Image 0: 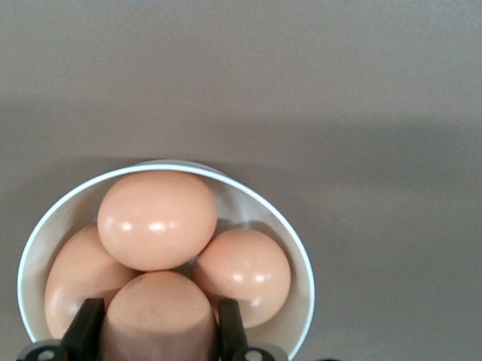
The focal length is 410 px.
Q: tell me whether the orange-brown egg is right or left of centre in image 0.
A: left
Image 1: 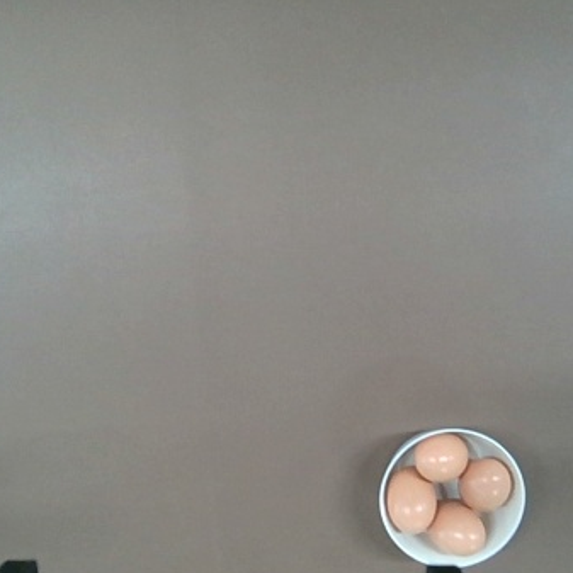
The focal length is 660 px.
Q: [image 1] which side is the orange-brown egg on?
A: right
